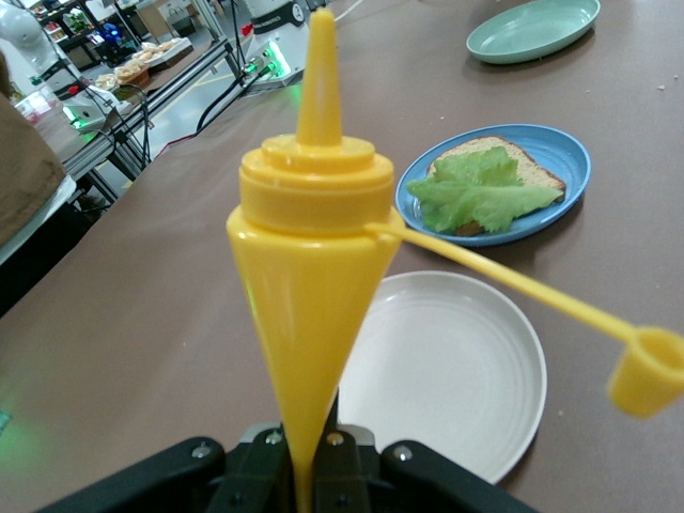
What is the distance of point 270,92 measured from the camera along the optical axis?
3.301 ft

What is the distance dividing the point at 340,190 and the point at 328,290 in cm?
2.4

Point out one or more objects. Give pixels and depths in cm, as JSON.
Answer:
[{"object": "cream plate", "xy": [449, 374], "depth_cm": 32.1}]

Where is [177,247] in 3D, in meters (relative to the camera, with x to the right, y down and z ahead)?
(-0.256, -0.017, 0.634)

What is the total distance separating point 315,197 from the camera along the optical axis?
95 mm

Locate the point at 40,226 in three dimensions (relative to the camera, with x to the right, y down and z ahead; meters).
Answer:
(-0.645, -0.068, 0.868)

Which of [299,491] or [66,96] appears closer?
[299,491]

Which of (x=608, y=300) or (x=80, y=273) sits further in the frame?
(x=80, y=273)

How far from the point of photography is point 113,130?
1.408m

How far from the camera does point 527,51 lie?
62.0 centimetres

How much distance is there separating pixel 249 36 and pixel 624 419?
1061 millimetres

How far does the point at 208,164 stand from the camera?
82.9cm

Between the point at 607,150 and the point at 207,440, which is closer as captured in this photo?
the point at 207,440

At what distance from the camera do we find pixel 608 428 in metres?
0.262

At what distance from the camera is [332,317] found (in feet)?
0.335

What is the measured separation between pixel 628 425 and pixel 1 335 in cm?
82.4

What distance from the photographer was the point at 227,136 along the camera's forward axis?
0.900 metres

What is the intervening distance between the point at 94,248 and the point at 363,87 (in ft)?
1.938
